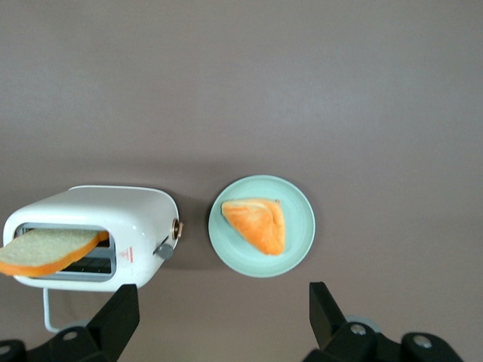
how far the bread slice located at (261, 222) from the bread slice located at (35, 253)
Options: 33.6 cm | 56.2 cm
33.6 cm
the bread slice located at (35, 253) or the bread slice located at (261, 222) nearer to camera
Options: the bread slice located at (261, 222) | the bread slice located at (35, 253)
the bread slice located at (35, 253)
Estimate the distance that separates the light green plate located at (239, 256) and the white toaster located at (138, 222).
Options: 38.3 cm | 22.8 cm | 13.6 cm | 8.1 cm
22.8 cm
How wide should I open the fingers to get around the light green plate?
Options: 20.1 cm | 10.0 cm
20.1 cm
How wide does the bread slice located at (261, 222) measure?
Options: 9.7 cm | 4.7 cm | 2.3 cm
9.7 cm
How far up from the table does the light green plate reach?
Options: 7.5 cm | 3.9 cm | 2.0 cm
2.0 cm
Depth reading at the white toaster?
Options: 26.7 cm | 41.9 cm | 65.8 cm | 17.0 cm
41.9 cm
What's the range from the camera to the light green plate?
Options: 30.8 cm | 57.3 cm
57.3 cm
